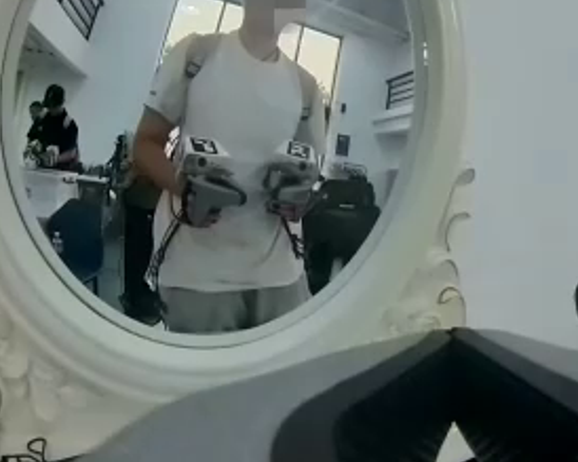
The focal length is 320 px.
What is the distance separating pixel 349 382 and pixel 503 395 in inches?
1.67

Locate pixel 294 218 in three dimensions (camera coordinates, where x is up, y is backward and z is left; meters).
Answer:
(0.014, -0.379, -0.005)

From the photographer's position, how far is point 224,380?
13.21 inches

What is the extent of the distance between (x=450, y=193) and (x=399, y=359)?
1.126 ft

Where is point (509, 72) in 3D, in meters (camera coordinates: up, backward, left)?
(0.261, -0.389, -0.338)

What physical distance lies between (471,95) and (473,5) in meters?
0.15

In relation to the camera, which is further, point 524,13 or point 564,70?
point 564,70

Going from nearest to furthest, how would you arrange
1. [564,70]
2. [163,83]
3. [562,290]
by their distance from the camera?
[163,83] → [564,70] → [562,290]

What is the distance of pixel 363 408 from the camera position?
7.5 centimetres

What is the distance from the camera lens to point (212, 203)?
359 mm

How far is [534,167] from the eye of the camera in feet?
1.48

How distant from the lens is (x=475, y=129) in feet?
1.27

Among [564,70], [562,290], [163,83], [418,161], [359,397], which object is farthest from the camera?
[562,290]

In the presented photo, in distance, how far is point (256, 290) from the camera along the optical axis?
0.38 meters

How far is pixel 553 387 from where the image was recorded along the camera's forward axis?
55 millimetres

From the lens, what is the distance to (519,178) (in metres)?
0.44

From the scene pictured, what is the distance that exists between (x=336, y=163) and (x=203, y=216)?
15.8cm

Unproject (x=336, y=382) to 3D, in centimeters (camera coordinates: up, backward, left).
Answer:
(-4.0, -8.3, -1.0)

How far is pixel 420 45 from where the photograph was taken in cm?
35.3

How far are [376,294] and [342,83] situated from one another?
25.7cm

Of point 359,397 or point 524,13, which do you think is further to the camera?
point 524,13

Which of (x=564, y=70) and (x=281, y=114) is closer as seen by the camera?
(x=281, y=114)

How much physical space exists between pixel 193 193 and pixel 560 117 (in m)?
0.67
